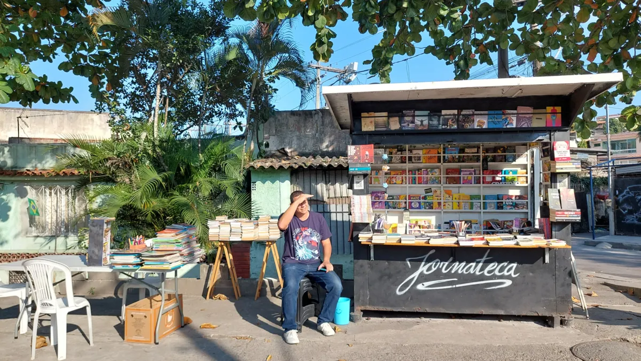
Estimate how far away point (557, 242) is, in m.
5.42
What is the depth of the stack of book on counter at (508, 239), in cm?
567.8
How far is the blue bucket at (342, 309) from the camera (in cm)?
560.9
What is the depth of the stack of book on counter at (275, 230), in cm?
709.4
